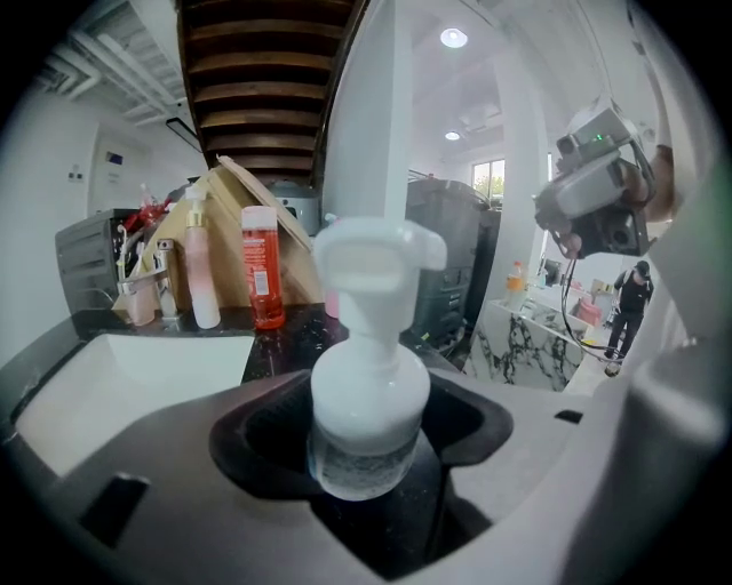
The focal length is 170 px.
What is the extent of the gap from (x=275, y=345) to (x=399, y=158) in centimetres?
74.5

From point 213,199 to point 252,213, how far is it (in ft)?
0.395

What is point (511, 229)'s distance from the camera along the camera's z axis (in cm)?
86.3

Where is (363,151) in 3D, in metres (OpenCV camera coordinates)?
(-0.007, -0.751, 0.791)

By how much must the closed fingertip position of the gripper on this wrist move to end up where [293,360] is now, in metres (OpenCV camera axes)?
(-0.109, 0.049, 0.114)

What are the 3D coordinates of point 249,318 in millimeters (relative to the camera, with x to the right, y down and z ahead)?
(-240, 62, 321)

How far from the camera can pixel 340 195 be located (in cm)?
126.8

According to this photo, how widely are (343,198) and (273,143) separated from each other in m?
1.177

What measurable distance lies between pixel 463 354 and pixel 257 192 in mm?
1397

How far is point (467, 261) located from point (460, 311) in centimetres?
34.9

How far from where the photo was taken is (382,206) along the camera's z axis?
643mm

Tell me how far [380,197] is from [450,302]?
28.13 inches

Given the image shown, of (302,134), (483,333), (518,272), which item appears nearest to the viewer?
(518,272)

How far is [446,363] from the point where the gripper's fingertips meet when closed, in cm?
18.3

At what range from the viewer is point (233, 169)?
0.223m

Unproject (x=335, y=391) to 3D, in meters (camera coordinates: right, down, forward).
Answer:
(-0.011, 0.041, 0.062)

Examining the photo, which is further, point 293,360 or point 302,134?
point 302,134

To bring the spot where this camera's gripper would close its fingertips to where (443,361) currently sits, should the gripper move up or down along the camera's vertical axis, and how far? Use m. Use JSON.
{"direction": "down", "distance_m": 0.060}

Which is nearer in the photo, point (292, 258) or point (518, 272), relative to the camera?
point (292, 258)

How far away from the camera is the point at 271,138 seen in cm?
132.1

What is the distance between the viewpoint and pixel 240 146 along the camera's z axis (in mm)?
1242

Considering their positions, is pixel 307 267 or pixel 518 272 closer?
pixel 307 267

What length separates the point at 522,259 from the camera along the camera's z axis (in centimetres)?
82.3

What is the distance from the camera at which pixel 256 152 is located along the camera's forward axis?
4.708 feet

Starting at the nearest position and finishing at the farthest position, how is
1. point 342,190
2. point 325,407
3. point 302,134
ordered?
point 325,407, point 342,190, point 302,134

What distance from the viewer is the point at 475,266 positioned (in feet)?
3.555

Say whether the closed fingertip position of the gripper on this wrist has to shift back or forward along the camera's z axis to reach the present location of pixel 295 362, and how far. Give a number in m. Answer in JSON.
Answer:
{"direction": "forward", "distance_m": 0.111}
